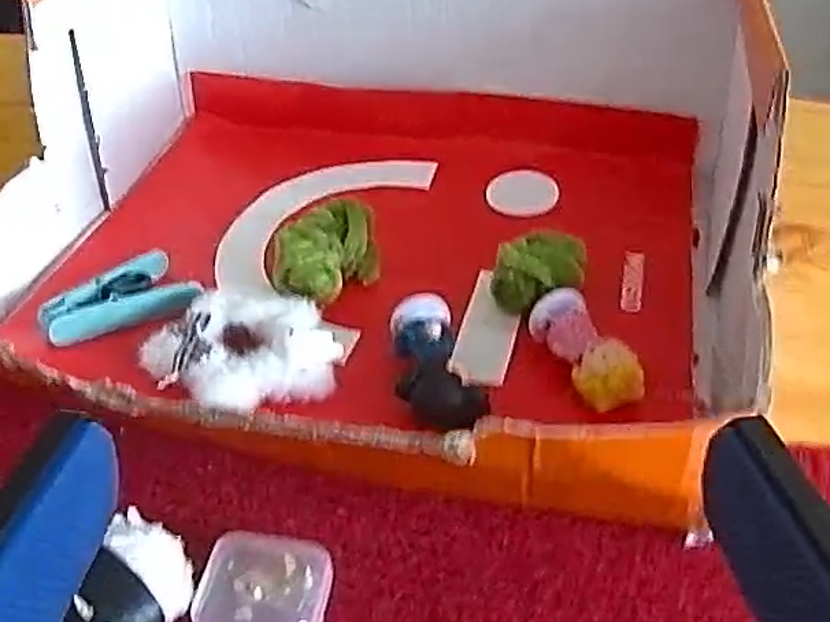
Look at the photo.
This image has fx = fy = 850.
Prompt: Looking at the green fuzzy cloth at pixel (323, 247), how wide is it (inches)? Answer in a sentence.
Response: The width across the green fuzzy cloth at pixel (323, 247) works out to 1.7in.

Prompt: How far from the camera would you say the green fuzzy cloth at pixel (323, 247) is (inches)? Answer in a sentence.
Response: The range from the camera to the green fuzzy cloth at pixel (323, 247) is 12.1in.

